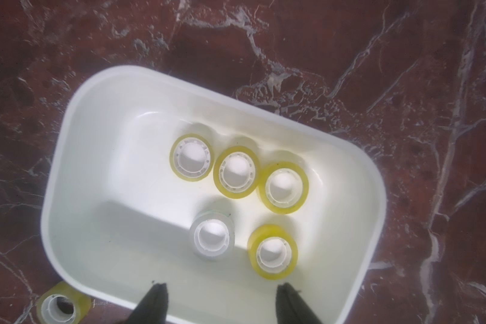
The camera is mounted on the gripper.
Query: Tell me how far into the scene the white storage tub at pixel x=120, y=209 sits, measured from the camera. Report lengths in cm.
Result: Roughly 21.3 cm from the viewpoint.
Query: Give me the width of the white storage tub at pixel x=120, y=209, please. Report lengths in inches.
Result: Somewhere near 6.4 in.
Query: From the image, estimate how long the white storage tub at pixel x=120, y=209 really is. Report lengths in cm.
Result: It's about 24.6 cm long.
